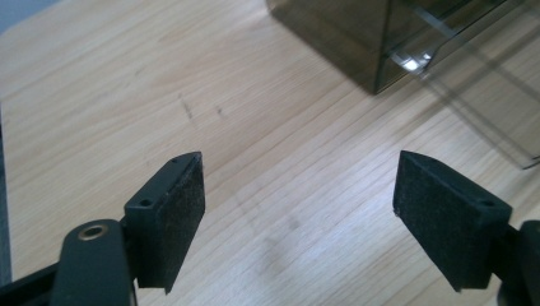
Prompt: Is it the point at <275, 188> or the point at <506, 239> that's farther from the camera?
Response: The farther one is the point at <275, 188>.

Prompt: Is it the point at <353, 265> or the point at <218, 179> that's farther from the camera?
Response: The farther one is the point at <218, 179>.

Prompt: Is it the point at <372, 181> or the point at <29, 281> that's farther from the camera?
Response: The farther one is the point at <372, 181>.

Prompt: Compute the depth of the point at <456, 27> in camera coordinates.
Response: 18.1 cm.

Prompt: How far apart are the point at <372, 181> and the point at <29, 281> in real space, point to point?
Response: Estimated: 14.8 cm.

